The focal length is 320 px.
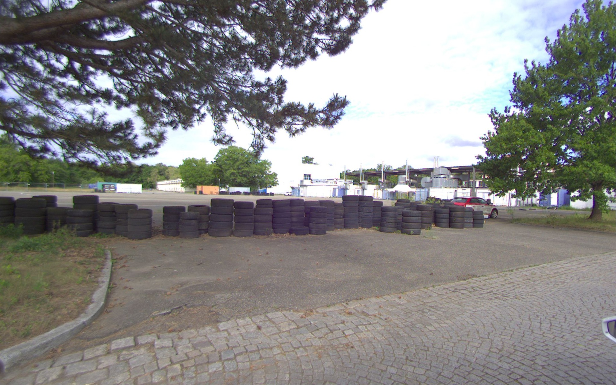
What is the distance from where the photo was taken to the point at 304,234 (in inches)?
410

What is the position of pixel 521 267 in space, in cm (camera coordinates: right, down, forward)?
(447, 148, 669)

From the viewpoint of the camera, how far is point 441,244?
8.88m

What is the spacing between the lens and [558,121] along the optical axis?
52.7 feet

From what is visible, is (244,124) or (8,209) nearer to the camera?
(244,124)

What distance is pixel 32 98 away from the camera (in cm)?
608

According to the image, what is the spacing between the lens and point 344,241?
30.4ft

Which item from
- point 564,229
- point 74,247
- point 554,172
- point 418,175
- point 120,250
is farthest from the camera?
point 418,175

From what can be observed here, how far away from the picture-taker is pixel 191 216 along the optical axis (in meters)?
9.41

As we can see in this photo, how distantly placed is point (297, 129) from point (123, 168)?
774cm

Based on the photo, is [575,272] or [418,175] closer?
[575,272]

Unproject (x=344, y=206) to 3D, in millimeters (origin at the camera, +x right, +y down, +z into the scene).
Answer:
(1359, 456, 12762)

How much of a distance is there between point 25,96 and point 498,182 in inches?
789

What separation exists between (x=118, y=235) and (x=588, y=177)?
1892cm

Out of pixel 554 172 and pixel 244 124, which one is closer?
pixel 244 124

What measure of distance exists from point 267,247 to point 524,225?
1464 centimetres

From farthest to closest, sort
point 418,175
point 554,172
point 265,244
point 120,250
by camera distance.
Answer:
point 418,175 → point 554,172 → point 265,244 → point 120,250

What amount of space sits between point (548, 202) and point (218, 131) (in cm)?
5535

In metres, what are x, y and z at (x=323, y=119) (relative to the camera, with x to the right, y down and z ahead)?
(0.29, -1.51, 6.59)

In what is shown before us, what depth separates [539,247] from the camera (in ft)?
30.1

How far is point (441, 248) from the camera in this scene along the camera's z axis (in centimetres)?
832

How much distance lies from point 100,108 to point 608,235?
19727 millimetres

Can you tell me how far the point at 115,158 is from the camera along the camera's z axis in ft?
34.9
